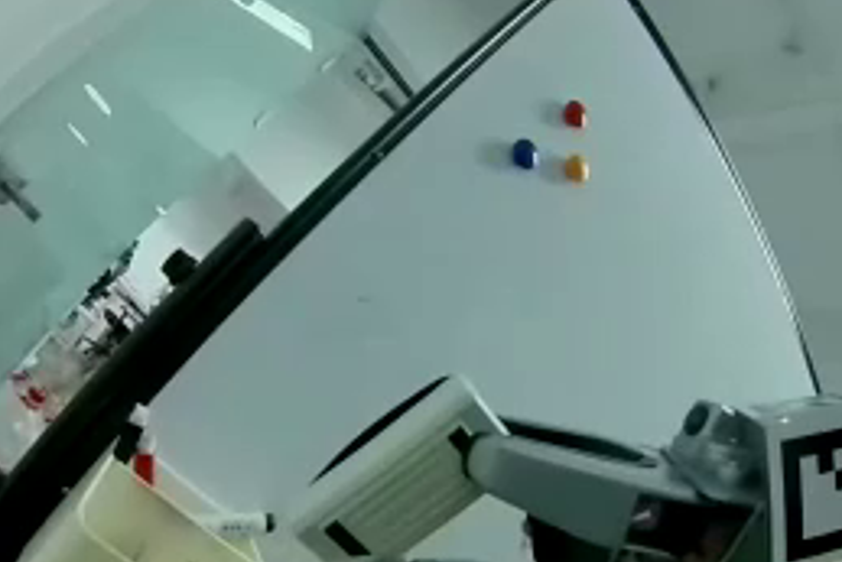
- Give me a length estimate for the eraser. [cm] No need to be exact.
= 11
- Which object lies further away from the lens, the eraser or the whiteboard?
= whiteboard
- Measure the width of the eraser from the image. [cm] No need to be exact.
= 6
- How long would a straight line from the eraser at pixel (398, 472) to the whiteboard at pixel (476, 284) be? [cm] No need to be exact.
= 24
